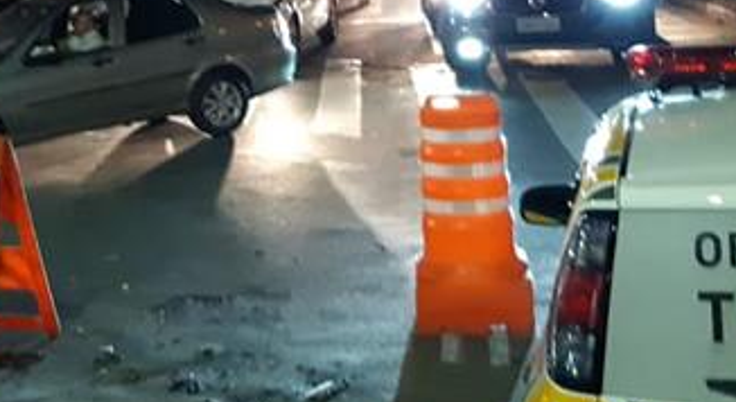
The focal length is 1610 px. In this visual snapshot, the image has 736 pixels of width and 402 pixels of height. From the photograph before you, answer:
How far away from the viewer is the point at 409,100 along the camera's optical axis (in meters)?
16.8

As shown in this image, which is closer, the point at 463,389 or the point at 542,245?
the point at 463,389

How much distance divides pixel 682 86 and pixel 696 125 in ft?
2.37

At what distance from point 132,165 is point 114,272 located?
4191 millimetres

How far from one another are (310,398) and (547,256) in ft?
9.83

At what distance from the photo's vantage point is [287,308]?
28.7 feet

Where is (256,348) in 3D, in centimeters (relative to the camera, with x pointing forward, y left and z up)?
(797, 55, -72)

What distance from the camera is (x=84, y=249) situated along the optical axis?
10531 mm

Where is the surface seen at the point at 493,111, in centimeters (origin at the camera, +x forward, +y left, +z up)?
(802, -62, 44)

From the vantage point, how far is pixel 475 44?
17.4m

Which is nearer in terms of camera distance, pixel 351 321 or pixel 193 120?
pixel 351 321

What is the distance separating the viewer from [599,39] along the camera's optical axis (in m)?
17.1

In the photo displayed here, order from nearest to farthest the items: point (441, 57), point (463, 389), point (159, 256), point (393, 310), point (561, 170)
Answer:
point (463, 389) < point (393, 310) < point (159, 256) < point (561, 170) < point (441, 57)

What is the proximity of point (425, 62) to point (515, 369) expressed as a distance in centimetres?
1234

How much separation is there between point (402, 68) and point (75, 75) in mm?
5959

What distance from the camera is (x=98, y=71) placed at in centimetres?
1412

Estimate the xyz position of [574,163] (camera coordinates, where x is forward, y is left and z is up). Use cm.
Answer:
(1276, -163, 30)

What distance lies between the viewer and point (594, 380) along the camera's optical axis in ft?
11.6

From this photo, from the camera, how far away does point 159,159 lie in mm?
14149

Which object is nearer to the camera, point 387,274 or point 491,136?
point 491,136

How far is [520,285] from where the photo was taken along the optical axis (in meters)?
7.92

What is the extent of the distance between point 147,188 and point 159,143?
235 cm

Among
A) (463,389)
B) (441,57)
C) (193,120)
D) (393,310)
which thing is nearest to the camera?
(463,389)
